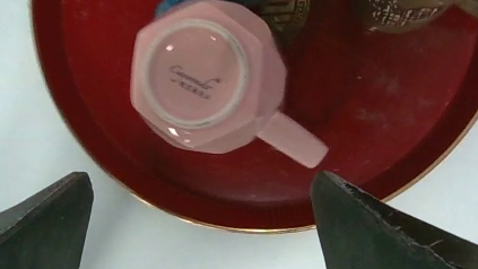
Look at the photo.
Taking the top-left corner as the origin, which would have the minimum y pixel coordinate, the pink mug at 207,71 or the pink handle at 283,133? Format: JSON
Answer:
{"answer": "the pink mug"}
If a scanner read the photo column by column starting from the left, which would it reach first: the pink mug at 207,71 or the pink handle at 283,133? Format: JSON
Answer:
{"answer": "the pink mug"}
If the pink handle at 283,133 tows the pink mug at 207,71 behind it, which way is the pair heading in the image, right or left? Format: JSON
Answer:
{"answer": "right"}
